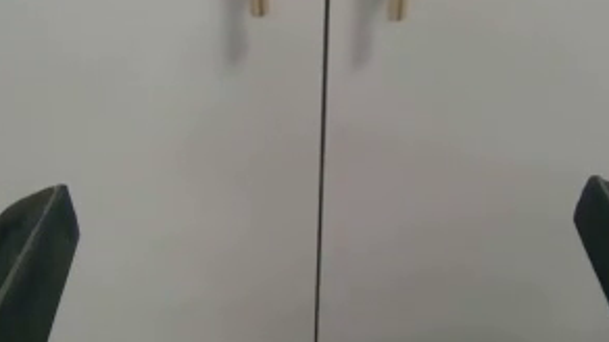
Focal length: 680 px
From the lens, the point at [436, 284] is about 56.1cm away.
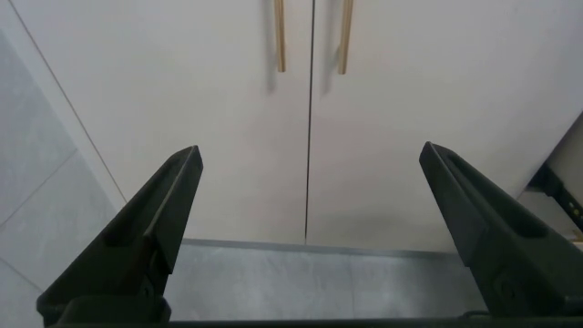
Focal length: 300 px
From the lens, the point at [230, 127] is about 47.3cm away.
